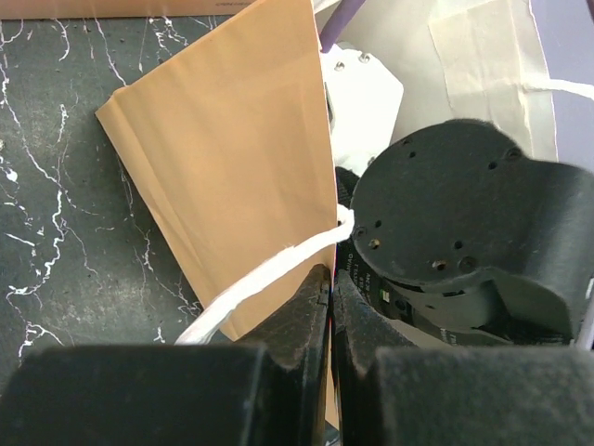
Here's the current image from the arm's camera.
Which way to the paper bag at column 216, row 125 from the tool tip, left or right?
Left, as far as I can tell.

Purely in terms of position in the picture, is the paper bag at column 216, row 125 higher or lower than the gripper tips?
In the picture, the paper bag at column 216, row 125 appears higher than the gripper tips.

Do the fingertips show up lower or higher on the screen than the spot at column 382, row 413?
In the picture, the fingertips appear higher than the spot at column 382, row 413.

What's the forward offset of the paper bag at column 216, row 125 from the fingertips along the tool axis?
2.3 inches or so.

